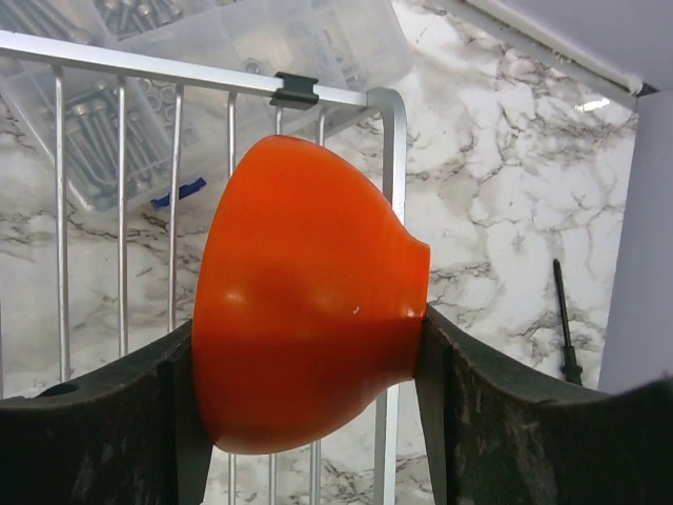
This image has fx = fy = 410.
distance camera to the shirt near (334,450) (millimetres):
not visible
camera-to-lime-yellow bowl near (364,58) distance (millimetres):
can't see any lime-yellow bowl
glossy orange round bowl in view:
1
